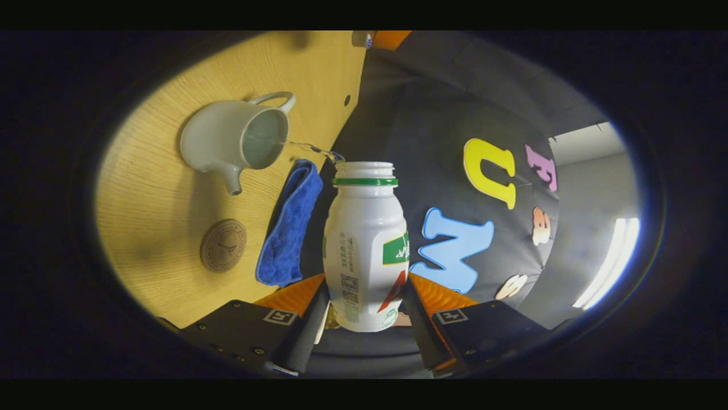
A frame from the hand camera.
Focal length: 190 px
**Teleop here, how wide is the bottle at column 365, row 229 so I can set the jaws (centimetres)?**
approximately 5.1 cm

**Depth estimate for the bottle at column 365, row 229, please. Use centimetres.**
approximately 9.7 cm

